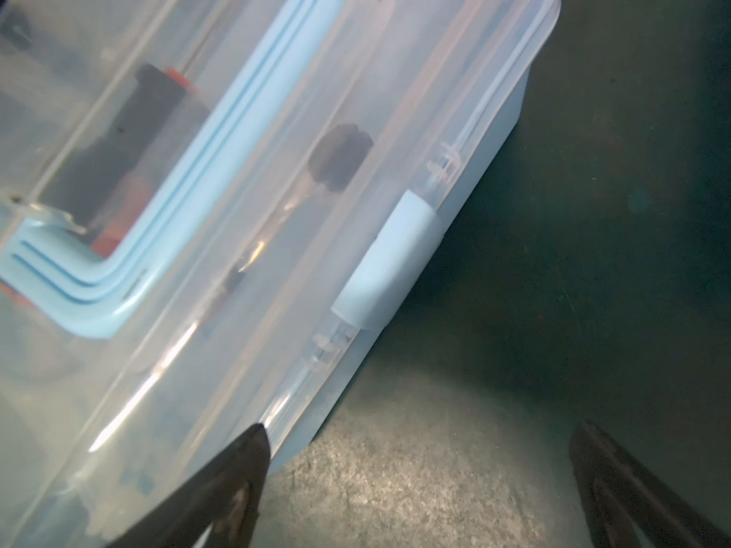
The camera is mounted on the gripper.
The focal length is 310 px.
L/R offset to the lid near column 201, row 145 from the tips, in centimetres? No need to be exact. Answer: 6 centimetres to the left
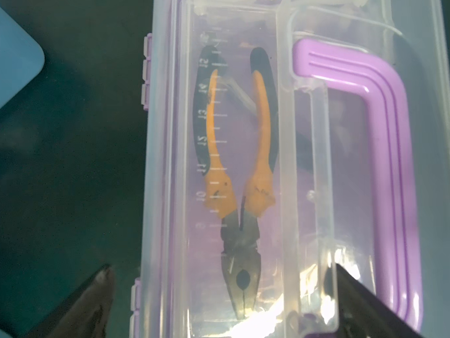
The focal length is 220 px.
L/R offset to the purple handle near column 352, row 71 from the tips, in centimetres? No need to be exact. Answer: 7 centimetres to the right
